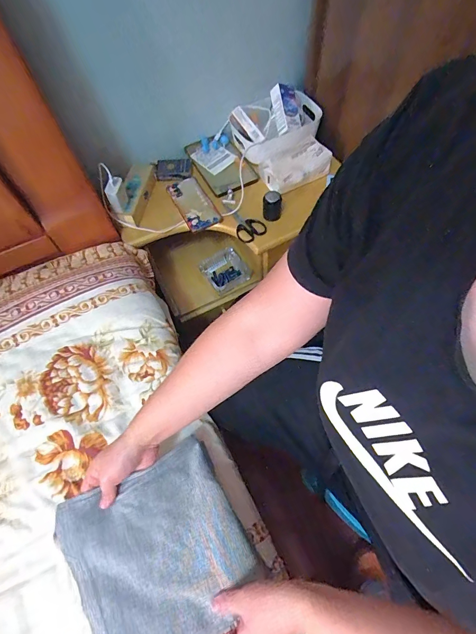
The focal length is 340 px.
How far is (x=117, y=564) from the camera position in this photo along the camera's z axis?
417 mm

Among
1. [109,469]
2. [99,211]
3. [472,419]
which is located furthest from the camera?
[99,211]

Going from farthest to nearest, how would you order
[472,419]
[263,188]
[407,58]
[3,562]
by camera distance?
[263,188]
[407,58]
[3,562]
[472,419]

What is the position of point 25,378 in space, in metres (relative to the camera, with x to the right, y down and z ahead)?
(-0.357, 0.103, 0.570)

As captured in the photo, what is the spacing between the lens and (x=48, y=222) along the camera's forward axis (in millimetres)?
653

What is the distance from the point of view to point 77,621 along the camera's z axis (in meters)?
0.426

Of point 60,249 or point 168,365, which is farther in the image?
point 60,249

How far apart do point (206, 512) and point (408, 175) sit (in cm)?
43.7

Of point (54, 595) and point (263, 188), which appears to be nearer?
point (54, 595)

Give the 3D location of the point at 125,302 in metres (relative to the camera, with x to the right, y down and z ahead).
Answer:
(-0.208, -0.027, 0.626)

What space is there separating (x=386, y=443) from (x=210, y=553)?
0.966ft

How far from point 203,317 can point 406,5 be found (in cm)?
68.0

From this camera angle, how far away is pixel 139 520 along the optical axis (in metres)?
0.438

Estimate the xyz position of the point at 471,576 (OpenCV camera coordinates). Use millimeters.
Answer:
(135, 150, 196)

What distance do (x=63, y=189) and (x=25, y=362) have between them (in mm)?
315

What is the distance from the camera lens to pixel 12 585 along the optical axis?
456 millimetres

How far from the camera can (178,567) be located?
420mm

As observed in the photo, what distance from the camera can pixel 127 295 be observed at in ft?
2.078

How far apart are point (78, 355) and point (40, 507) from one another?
0.230m

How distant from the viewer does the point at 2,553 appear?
18.67 inches

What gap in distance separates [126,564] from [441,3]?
2.900 ft

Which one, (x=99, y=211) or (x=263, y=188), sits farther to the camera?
(x=263, y=188)

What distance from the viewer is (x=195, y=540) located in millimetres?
431
